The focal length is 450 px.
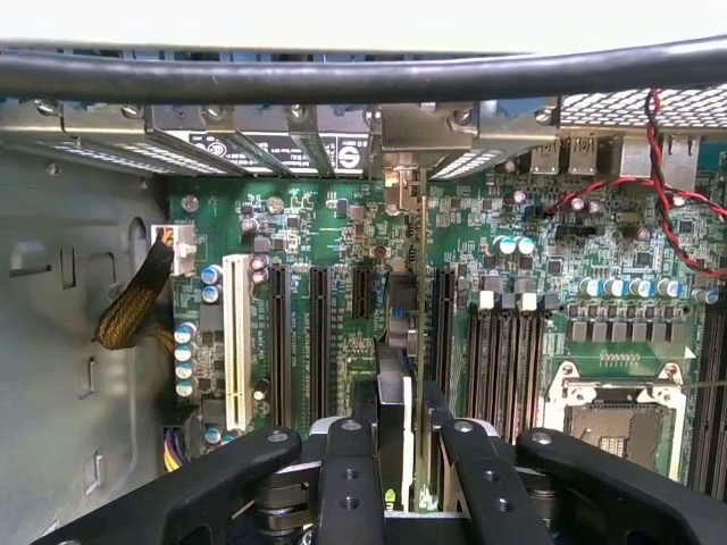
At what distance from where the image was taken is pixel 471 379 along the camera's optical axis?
23.1 centimetres

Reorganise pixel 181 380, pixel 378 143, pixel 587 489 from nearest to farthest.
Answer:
pixel 587 489 → pixel 378 143 → pixel 181 380

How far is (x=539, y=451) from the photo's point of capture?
0.322 ft

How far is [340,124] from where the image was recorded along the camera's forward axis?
11.3 cm

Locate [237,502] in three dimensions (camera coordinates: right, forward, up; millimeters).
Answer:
(-26, 91, -46)

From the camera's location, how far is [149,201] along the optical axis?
216 millimetres

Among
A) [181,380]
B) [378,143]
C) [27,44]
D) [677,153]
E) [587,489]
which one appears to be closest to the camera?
[27,44]

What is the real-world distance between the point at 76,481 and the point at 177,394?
6.9 centimetres

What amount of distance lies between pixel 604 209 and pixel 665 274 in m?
0.047

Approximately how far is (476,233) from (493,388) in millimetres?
81

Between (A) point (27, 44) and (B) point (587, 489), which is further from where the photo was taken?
(B) point (587, 489)

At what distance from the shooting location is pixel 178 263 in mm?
204

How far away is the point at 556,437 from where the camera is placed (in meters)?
0.104

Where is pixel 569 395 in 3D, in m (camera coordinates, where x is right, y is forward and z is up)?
(0.108, 0.231, -0.061)

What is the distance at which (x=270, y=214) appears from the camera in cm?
22.4

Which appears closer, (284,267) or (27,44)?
(27,44)

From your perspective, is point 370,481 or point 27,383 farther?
point 27,383

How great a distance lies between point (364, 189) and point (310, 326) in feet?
0.243

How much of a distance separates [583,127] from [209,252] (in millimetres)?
180

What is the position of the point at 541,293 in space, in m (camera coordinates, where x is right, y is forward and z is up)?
(0.092, 0.229, -0.008)

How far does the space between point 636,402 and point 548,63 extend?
0.742 ft

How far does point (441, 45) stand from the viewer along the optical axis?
6.8cm

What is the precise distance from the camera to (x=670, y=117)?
0.548 ft
